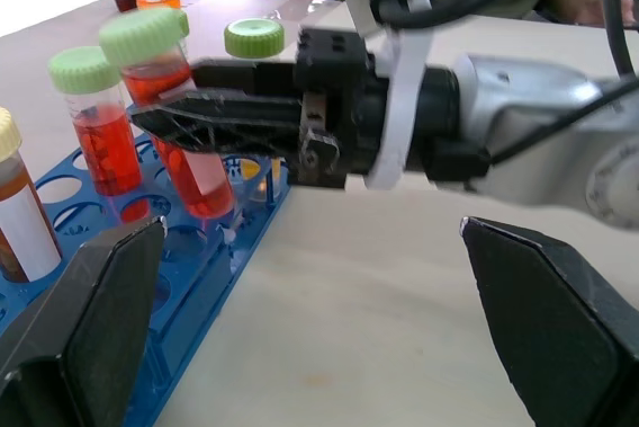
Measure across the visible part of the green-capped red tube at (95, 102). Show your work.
Real span ≈ 8.0 cm
Edge pixels: (73, 48), (131, 190)
Span in the image = √((131 − 73)² + (190 − 48)²) = 153 px
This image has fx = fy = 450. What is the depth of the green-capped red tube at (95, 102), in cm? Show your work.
Distance = focal length × real span / span in the image = 450 × 8.0 / 153 = 23.5 cm
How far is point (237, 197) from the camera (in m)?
0.25
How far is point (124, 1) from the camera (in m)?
0.70
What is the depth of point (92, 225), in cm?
23.9
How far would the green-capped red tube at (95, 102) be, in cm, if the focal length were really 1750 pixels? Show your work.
Distance = focal length × real span / span in the image = 1750 × 8.0 / 153 = 91.5 cm
